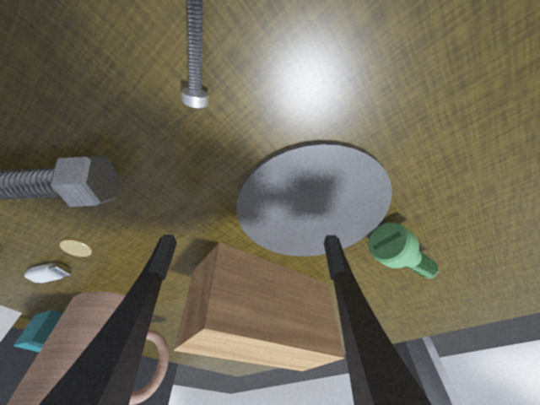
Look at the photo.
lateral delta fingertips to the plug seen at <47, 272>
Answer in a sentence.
The lateral move that lines the hand up with the plug seen at <47, 272> is 0.174 m left.

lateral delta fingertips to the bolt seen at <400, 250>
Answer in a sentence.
The lateral move that lines the hand up with the bolt seen at <400, 250> is 0.098 m right.

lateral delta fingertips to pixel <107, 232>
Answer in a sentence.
The lateral move that lines the hand up with pixel <107, 232> is 0.110 m left.

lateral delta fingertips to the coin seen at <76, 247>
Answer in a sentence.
The lateral move that lines the hand up with the coin seen at <76, 247> is 0.141 m left.

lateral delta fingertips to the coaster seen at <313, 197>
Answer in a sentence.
The lateral move that lines the hand up with the coaster seen at <313, 197> is 0.040 m right.

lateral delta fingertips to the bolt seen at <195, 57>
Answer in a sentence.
The lateral move that lines the hand up with the bolt seen at <195, 57> is 0.017 m left.

